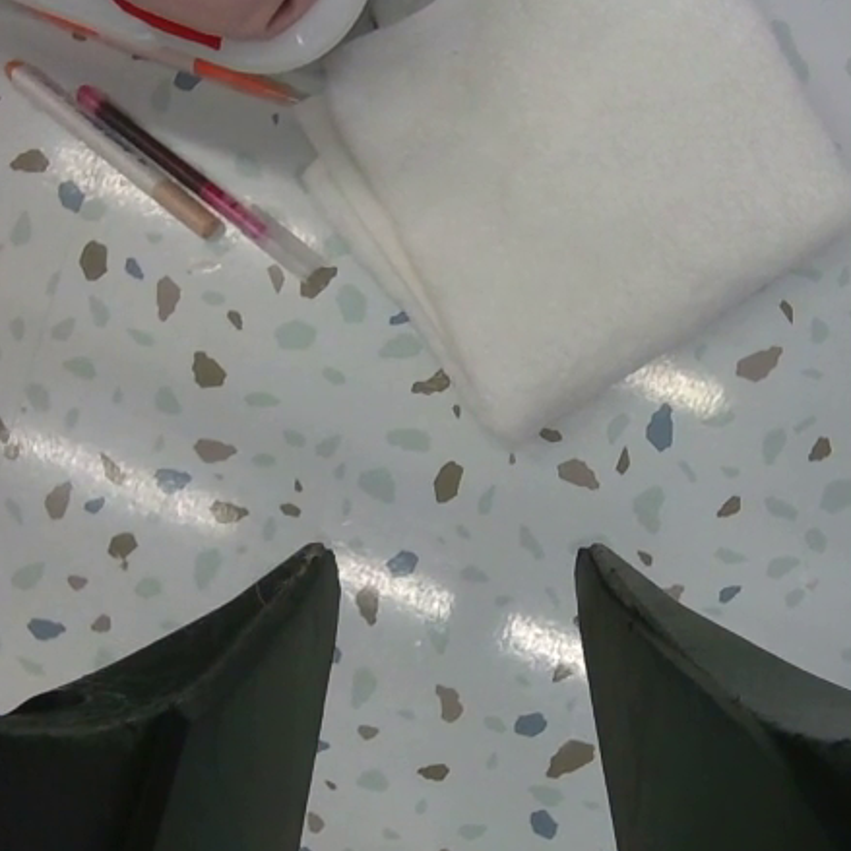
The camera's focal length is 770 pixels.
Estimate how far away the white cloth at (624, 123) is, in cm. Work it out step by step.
Actual size ≈ 19.1 cm
Edges: (379, 279), (769, 32)
Size in the image = sqrt((769 - 379)^2 + (279 - 32)^2) = 462 px
Depth = focal length * actual size / size in the image = 770 * 19.1 / 462 = 31.8 cm
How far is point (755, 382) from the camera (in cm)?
35.2
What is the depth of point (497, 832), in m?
0.38
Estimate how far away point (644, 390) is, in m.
0.36
